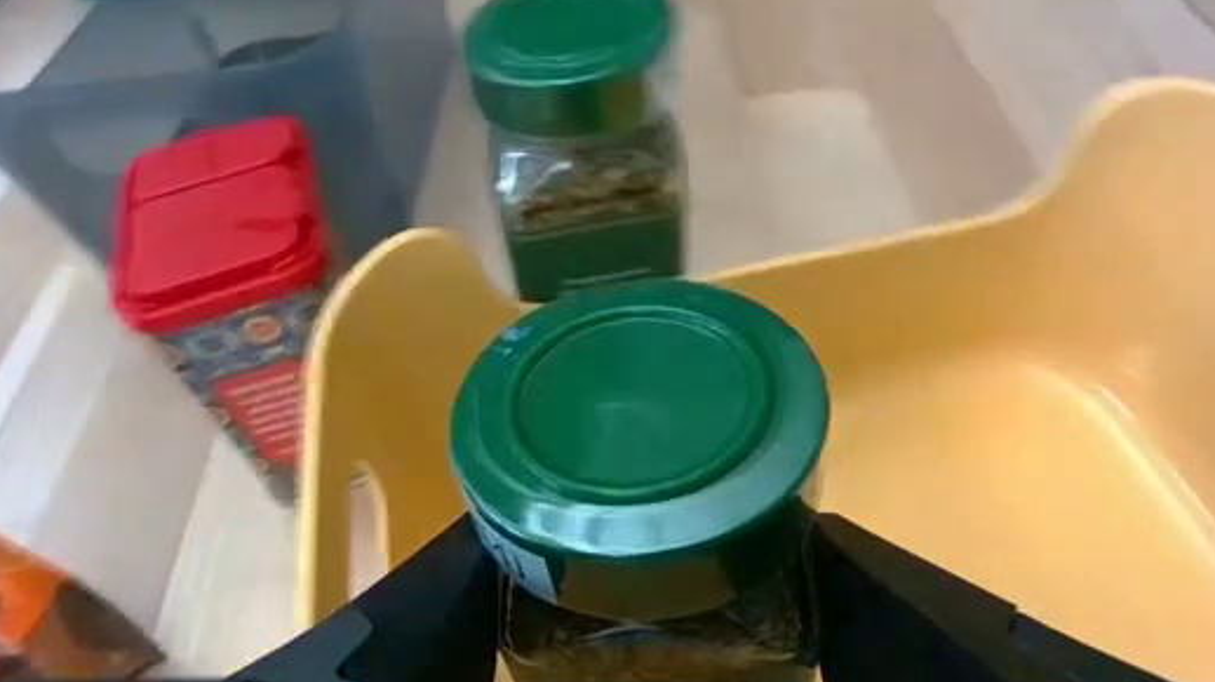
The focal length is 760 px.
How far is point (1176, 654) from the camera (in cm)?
17.1
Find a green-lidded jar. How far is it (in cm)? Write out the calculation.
Pixel: (565, 45)
Endpoints: (491, 147), (674, 134)
Apparent size = √((674 − 491)² + (147 − 134)²) = 183 px
Physical size ≈ 3.9 cm
Depth = focal length × physical size / apparent size = 760 × 3.9 / 183 = 16.2 cm
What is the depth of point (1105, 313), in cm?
19.6
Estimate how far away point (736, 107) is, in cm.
32.4
